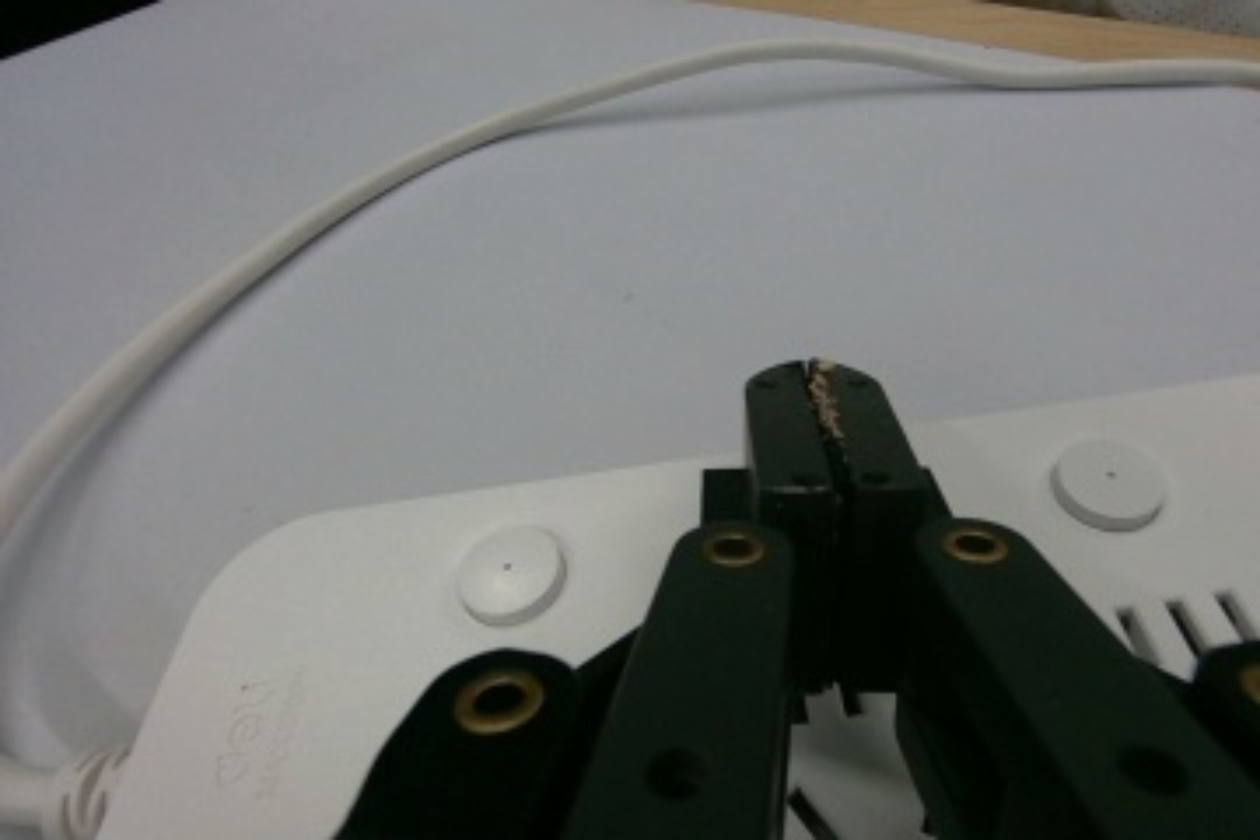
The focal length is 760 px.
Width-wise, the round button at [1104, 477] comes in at 14 mm.
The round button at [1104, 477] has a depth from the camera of 103 mm.
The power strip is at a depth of 99 mm.
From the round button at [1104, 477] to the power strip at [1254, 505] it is 19 mm.
